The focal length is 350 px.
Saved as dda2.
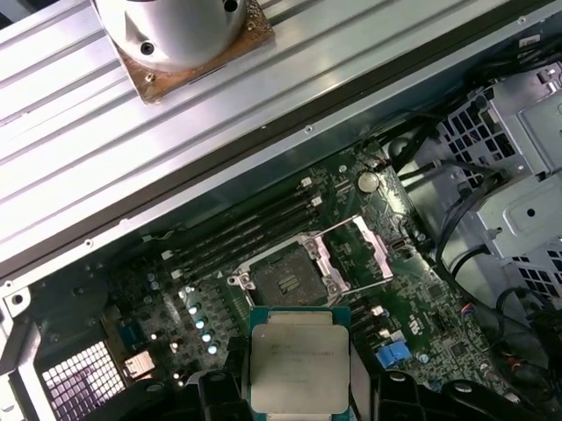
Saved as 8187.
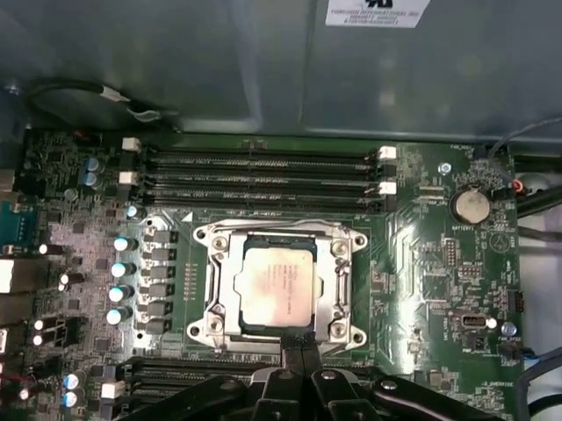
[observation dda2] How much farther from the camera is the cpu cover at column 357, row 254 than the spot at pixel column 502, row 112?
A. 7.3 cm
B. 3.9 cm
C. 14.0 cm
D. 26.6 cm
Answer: A.
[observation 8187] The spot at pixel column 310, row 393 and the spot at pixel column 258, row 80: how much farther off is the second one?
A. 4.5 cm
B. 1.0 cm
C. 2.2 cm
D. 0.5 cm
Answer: A.
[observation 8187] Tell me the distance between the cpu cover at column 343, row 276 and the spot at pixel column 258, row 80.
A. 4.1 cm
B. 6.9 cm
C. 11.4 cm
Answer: C.
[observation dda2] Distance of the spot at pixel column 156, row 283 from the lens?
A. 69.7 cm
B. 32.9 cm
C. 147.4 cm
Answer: B.
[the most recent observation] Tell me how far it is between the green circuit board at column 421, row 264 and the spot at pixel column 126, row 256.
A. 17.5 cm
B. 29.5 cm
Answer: A.
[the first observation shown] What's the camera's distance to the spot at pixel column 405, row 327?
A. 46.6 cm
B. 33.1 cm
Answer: B.
